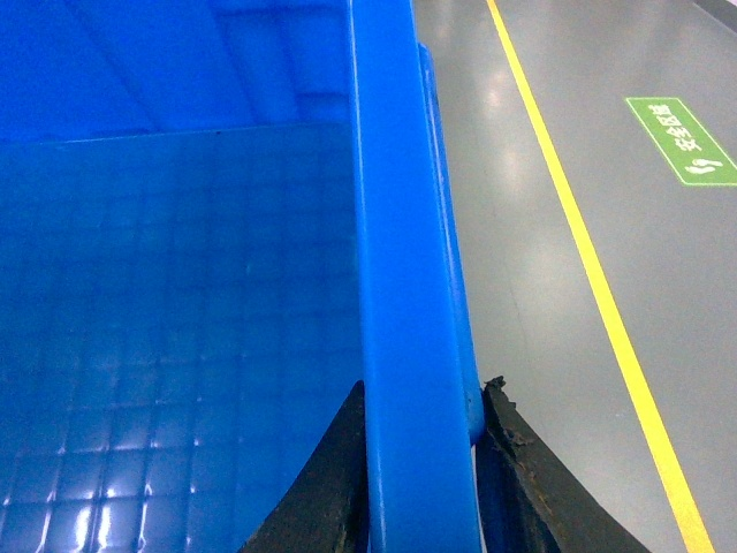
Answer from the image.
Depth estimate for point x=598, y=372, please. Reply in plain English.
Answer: The depth is 122.7 centimetres.
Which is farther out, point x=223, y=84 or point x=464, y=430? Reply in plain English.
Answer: Point x=223, y=84 lies farther out.
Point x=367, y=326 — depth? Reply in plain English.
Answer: Close to 7.6 centimetres.
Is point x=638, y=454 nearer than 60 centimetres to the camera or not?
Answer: nope
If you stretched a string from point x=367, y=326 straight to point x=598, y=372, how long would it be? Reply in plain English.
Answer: approx 131.4 centimetres
